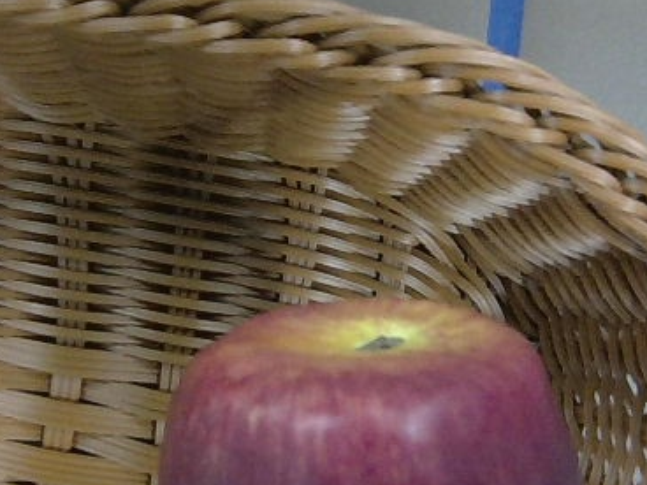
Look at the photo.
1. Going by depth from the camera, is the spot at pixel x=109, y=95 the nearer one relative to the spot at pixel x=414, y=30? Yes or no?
No.
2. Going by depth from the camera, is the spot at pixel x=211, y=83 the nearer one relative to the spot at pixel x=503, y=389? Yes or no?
No.
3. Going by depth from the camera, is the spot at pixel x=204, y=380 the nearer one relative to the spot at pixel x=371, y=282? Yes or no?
Yes.
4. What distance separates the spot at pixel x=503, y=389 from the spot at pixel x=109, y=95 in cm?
12.1 cm.
